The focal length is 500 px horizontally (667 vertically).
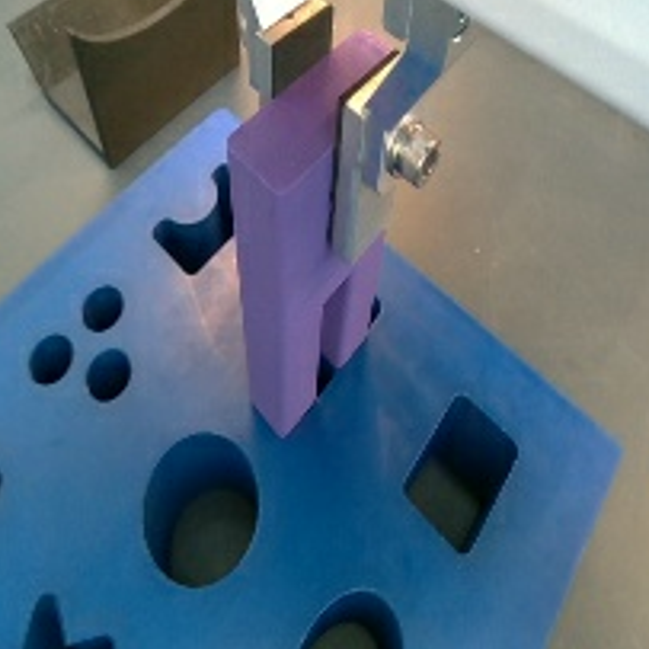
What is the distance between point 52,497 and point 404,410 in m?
0.137

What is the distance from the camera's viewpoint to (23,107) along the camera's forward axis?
0.338 metres

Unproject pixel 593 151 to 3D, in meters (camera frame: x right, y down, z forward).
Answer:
(0.183, -0.089, 0.349)

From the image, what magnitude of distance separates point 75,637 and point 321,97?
5.97 inches

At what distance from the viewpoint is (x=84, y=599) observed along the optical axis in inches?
6.61

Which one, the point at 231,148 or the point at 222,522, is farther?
the point at 222,522

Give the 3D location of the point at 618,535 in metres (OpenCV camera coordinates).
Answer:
(0.135, 0.073, 0.242)

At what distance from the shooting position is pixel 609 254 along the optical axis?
1.021 feet

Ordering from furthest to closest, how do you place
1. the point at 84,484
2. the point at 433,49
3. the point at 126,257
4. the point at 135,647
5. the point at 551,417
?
1. the point at 126,257
2. the point at 551,417
3. the point at 84,484
4. the point at 135,647
5. the point at 433,49

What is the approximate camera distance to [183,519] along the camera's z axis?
228mm

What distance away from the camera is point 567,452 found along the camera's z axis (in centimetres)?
20.2

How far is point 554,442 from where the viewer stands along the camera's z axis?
0.203 meters

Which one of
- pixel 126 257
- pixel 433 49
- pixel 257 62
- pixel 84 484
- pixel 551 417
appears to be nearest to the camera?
pixel 433 49

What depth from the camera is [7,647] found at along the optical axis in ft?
0.525

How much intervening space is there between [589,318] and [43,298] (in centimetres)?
28.6

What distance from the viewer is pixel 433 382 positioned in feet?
0.691

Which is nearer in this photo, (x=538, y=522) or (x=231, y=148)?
(x=231, y=148)

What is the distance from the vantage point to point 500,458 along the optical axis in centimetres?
21.4

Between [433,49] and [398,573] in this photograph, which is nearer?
[433,49]

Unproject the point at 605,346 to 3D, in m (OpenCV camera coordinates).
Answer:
(0.154, 0.009, 0.284)

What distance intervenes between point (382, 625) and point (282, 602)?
0.044 m

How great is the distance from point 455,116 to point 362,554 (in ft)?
0.845

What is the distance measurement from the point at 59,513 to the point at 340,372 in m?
0.115
